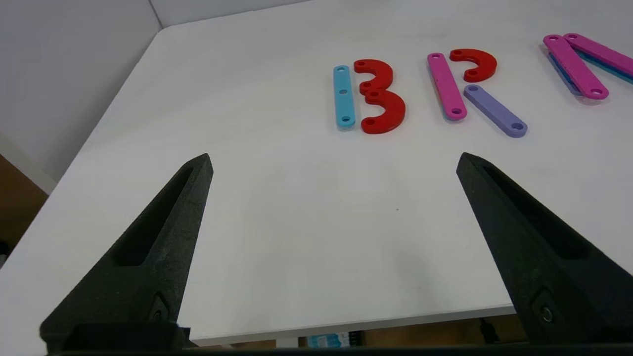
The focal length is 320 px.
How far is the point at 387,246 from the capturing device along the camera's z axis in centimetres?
24.2

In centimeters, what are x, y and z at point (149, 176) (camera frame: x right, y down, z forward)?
(-17.3, 0.1, 33.6)

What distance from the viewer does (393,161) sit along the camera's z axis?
298 millimetres

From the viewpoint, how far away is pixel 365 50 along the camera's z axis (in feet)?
1.43

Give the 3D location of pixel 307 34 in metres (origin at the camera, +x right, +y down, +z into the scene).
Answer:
(-0.008, -0.220, 0.498)

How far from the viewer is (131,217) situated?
0.30 m

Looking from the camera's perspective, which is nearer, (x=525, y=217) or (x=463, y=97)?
(x=525, y=217)

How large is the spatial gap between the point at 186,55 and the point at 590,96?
0.53 meters

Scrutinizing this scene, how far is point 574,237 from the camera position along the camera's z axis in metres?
0.08

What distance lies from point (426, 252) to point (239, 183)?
17.9 cm

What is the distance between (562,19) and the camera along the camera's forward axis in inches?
16.38

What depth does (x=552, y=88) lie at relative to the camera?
0.33m

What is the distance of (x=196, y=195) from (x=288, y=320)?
14.7 centimetres

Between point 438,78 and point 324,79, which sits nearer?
point 438,78

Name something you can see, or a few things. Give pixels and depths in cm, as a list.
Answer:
- pink strip [446, 86]: 34.4 cm
- purple strip [496, 110]: 31.3 cm
- light-blue strip [343, 97]: 35.5 cm

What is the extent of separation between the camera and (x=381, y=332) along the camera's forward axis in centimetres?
21.4

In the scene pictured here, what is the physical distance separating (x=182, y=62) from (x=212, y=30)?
10.7cm
